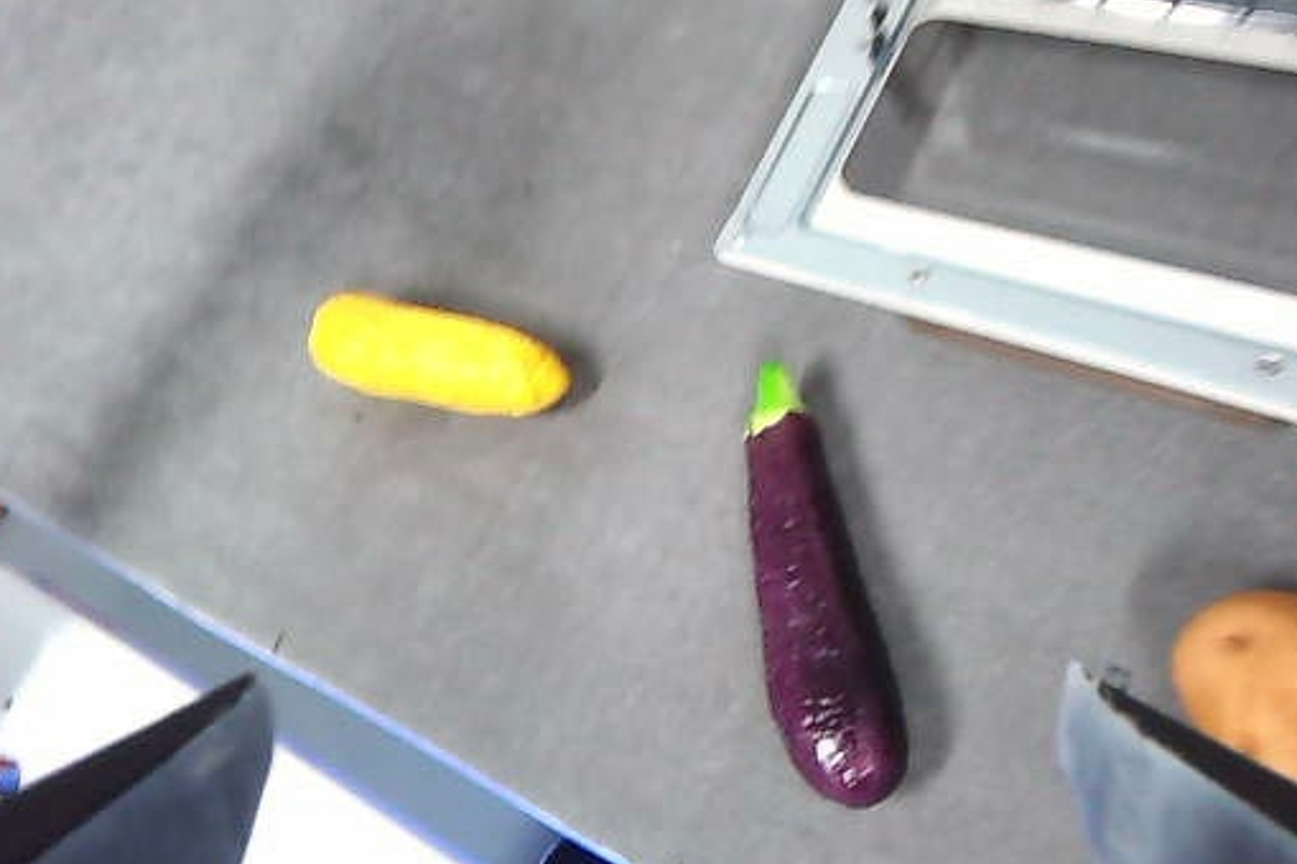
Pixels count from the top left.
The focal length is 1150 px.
Q1. On a mirror-reversed display of this view, which side of the brown potato would the eggplant show up on, right or left?
A1. right

Q2. In a horizontally flipped copy of this photo, which side of the brown potato would the eggplant be on: right or left?
A2. right

